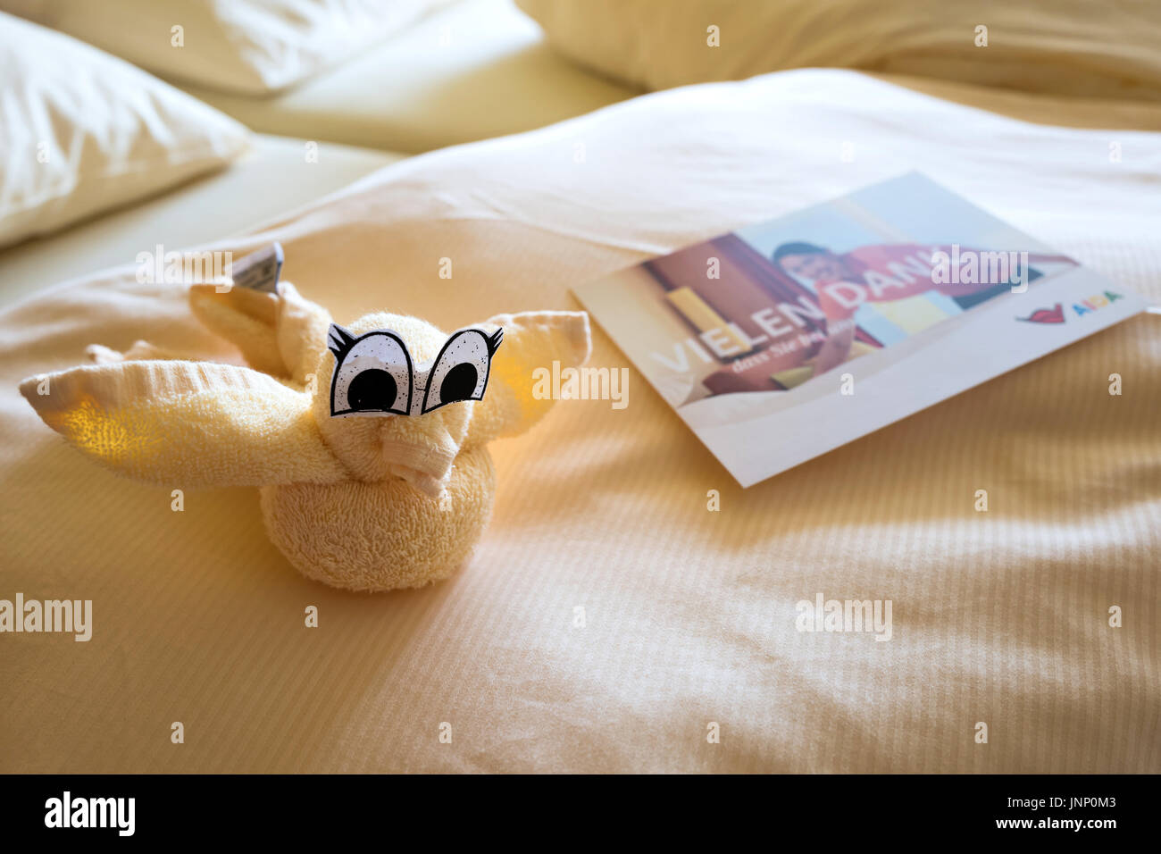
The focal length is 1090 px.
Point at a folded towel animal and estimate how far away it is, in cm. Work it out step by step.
Location: (323, 427)
Edges: (35, 408), (522, 431)
Size in the image = √((522 - 35)² + (431 - 408)²) = 488 px
True size ≈ 23.5 cm
Depth = focal length · true size / size in the image = 1090 · 23.5 / 488 = 52.5 cm
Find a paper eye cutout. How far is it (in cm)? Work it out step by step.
Location: (370, 372)
Edges: (335, 323), (398, 414)
Size in the image = √((398 - 335)² + (414 - 323)²) = 111 px
True size ≈ 4.9 cm
Depth = focal length · true size / size in the image = 1090 · 4.9 / 111 = 48.1 cm
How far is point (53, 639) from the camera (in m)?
0.557
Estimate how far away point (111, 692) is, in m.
0.539
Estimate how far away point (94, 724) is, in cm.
53.1
